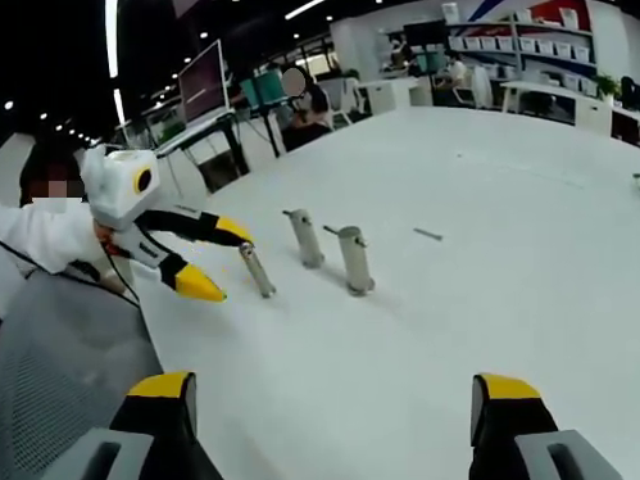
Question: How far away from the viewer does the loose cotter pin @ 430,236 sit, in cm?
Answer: About 29.3 centimetres.

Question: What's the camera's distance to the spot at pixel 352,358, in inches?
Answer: Roughly 7.7 inches from the viewpoint.

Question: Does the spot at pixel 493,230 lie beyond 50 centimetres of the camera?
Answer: no

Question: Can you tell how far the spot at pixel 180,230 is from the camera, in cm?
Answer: Close to 27.6 centimetres.

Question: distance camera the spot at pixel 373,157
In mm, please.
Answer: That's 564 millimetres.

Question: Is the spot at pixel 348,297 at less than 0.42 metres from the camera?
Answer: yes

